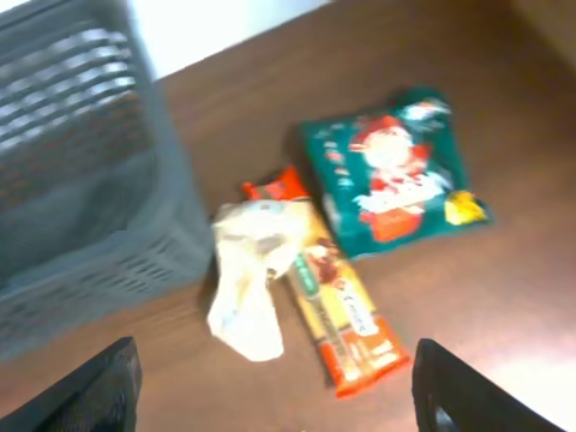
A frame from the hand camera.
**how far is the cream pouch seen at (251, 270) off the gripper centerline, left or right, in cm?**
3.5 cm to the left, roughly.

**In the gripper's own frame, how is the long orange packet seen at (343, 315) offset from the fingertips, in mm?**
The gripper should go 81 mm to the right, 244 mm down and 319 mm forward.

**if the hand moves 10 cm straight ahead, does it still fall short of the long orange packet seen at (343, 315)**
Yes.

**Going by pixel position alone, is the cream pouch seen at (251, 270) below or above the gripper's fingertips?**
The cream pouch seen at (251, 270) appears above the gripper's fingertips in the image.

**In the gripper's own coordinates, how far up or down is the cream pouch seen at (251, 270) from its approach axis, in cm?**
The up/down move of the end effector in its own frame that lines it up with the cream pouch seen at (251, 270) is 19.9 cm down.

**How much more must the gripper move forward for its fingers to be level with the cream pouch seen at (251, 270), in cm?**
35.0 cm in the pointing direction.

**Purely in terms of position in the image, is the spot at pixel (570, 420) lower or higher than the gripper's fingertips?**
The spot at pixel (570, 420) is lower in the image.

